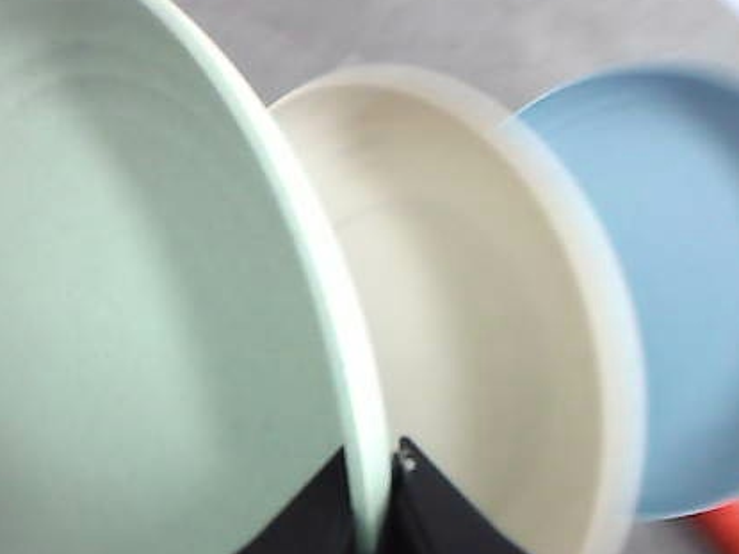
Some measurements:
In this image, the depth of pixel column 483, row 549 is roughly 9.2 cm.
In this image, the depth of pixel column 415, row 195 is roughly 24.9 cm.
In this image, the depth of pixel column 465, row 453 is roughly 24.5 cm.
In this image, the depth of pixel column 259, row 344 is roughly 15.3 cm.
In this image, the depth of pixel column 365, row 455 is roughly 10.5 cm.
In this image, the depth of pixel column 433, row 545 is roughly 9.3 cm.
